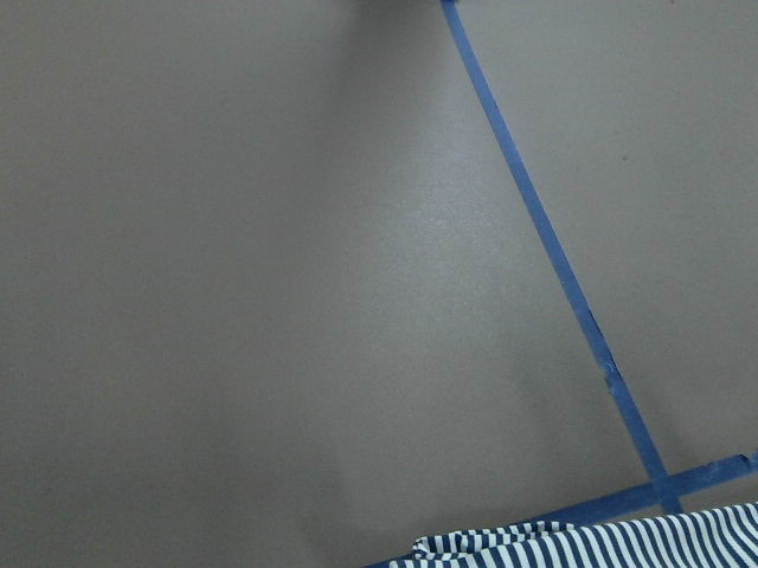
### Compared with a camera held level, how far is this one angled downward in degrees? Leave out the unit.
63

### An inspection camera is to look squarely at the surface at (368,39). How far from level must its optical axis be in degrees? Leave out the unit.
90

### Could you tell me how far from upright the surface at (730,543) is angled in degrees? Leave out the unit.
85

